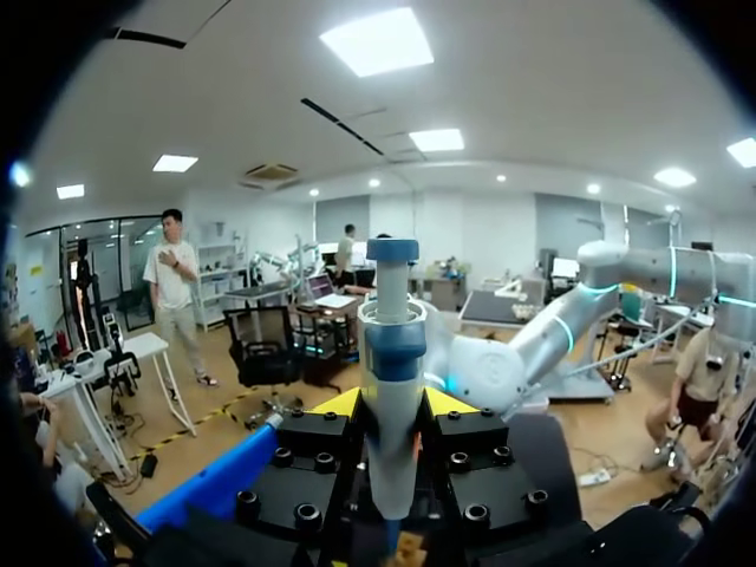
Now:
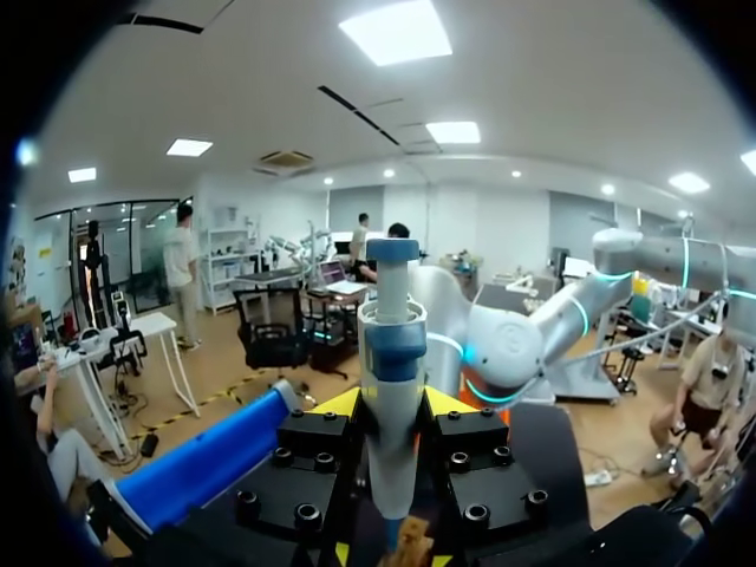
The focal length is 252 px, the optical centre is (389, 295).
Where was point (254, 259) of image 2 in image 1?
[243, 274]
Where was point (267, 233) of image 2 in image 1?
[254, 247]
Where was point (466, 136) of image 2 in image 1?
[449, 143]
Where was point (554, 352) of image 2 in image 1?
[538, 373]
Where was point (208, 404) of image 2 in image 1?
[204, 423]
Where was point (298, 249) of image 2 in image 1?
[285, 264]
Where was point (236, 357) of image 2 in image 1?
[229, 376]
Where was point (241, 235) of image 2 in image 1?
[229, 250]
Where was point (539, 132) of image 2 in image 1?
[522, 136]
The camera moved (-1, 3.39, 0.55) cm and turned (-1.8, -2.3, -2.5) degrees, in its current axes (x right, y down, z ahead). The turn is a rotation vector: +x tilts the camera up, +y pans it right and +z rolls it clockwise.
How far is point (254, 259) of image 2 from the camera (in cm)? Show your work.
In image 1: (243, 274)
Lens distortion: too large to triangulate
Depth by eye ≈ 448.6 cm
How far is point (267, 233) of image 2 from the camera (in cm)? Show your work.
In image 1: (254, 247)
Lens distortion: too large to triangulate
Depth by eye ≈ 480.0 cm
